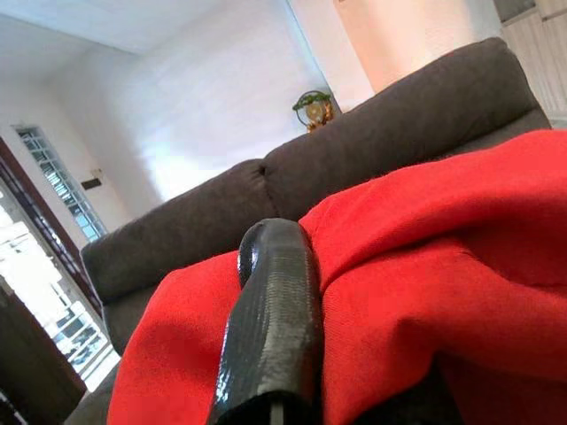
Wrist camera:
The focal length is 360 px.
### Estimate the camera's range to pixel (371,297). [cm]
5.8 centimeters

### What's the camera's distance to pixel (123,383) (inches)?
3.3 inches

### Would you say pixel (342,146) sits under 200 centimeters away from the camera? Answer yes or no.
Yes

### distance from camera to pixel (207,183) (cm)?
107.5 centimeters

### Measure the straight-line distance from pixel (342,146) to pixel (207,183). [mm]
414 millimeters

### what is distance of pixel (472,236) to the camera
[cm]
6.1 centimeters

